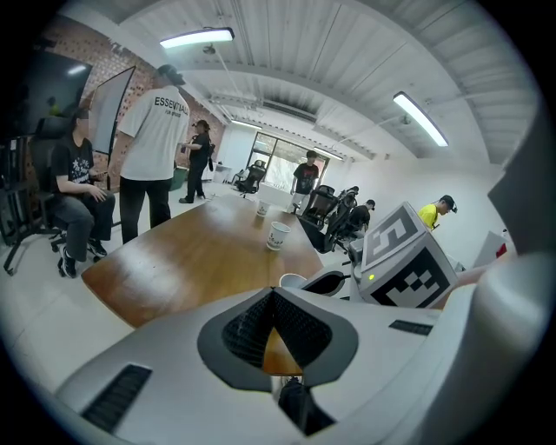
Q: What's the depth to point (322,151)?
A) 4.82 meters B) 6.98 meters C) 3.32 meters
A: A) 4.82 meters
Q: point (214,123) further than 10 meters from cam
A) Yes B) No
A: B) No
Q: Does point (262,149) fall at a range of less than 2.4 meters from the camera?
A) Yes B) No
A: B) No
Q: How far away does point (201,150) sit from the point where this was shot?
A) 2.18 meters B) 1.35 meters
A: A) 2.18 meters
